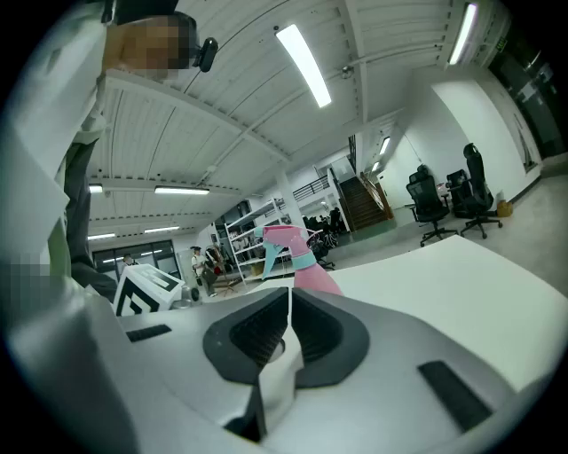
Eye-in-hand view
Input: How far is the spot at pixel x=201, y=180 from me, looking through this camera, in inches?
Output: Approximately 114.4 inches
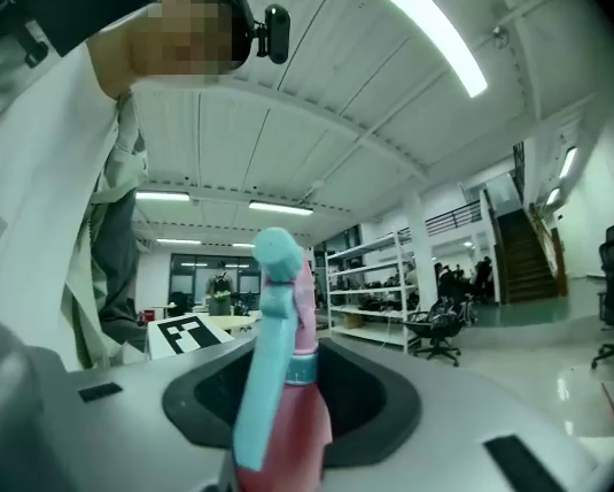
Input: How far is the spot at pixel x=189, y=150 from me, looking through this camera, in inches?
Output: Approximately 77.0 inches
